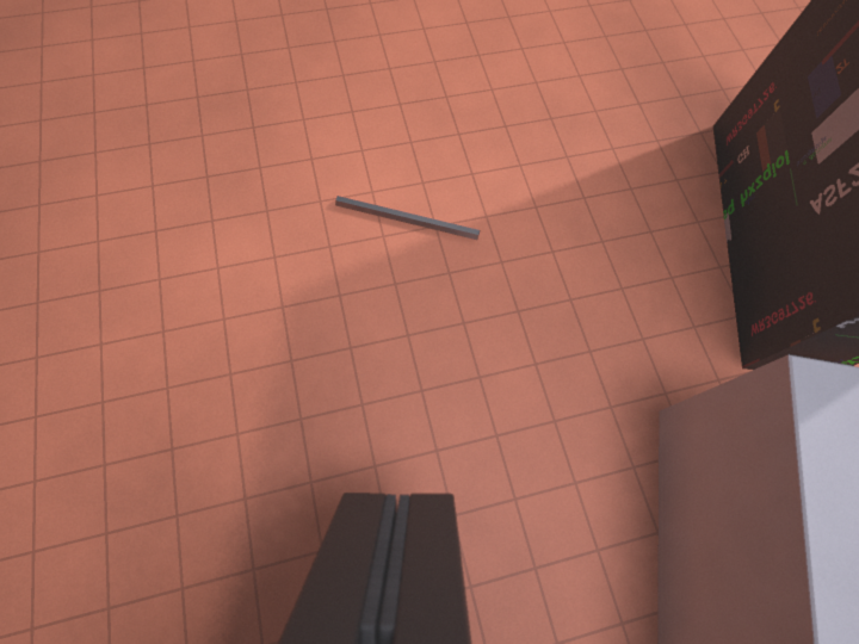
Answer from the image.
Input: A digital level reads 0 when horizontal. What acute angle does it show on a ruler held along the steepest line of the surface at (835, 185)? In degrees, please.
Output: 90 deg.
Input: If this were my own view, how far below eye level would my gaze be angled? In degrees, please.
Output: 69 deg.
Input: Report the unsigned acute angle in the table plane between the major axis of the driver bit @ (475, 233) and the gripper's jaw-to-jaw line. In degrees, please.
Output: 14 deg.
